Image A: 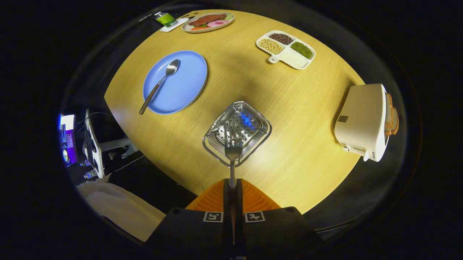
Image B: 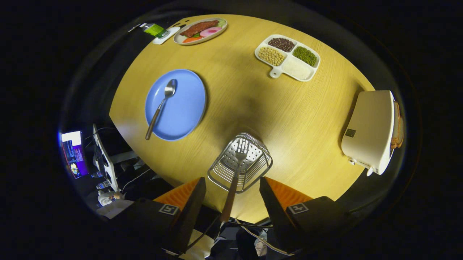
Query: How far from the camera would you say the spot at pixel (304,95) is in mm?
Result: Maybe 232 mm.
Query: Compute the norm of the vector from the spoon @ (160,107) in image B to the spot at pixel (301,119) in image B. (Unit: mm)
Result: Straight line: 355 mm.
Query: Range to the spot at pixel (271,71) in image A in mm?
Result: I'd say 247 mm.
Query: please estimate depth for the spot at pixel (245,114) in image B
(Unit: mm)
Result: Somewhere near 258 mm.
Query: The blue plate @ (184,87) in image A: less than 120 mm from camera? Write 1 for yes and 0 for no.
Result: 0
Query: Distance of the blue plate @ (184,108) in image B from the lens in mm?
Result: 273 mm from the camera.
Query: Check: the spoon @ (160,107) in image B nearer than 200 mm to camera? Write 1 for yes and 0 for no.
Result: 0
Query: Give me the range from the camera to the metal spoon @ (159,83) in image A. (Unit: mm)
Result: I'd say 246 mm.
